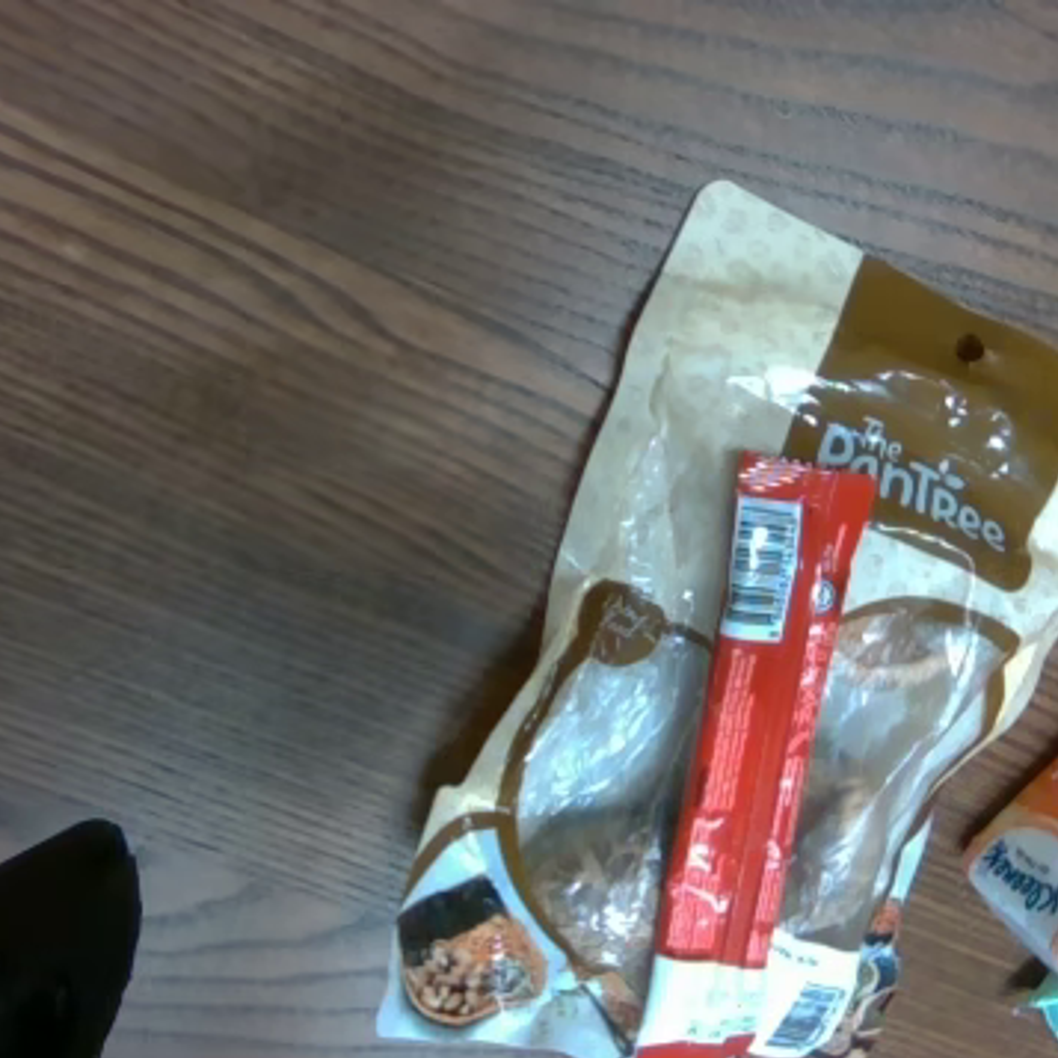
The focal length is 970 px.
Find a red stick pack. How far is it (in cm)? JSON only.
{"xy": [798, 502], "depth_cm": 22.1}
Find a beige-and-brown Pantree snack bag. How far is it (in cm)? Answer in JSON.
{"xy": [807, 357], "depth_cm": 23.0}
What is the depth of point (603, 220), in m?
0.234
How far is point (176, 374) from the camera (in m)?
0.228
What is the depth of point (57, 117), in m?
0.213
